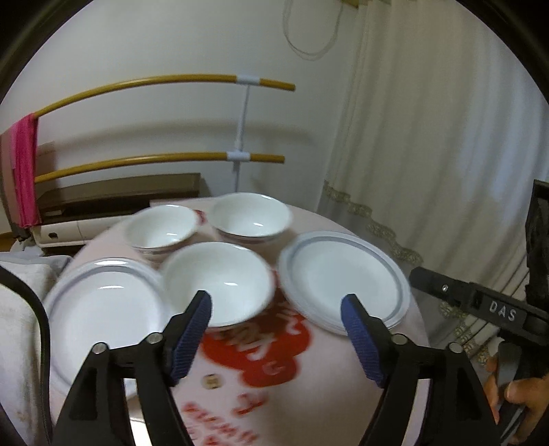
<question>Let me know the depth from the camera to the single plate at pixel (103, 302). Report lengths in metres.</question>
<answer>Estimated at 0.179 m.</answer>
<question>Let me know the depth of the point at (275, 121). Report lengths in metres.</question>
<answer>Estimated at 1.310 m.</answer>
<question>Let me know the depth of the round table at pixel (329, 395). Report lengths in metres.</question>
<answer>Estimated at 0.158 m.</answer>
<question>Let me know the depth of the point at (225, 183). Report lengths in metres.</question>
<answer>Estimated at 1.457 m.</answer>
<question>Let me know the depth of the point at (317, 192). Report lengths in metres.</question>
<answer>Estimated at 1.741 m.</answer>
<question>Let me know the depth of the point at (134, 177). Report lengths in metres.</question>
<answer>Estimated at 1.143 m.</answer>
